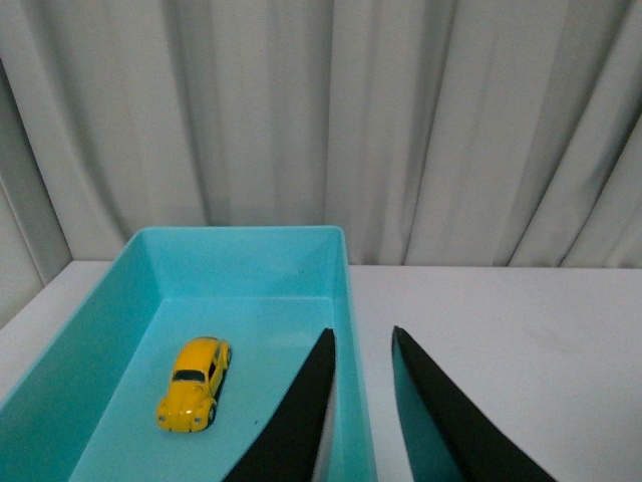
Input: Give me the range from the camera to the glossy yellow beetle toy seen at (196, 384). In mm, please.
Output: 362 mm
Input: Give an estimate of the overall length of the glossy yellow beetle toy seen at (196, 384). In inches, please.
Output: 4 in
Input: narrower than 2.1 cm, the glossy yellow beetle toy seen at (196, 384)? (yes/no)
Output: No
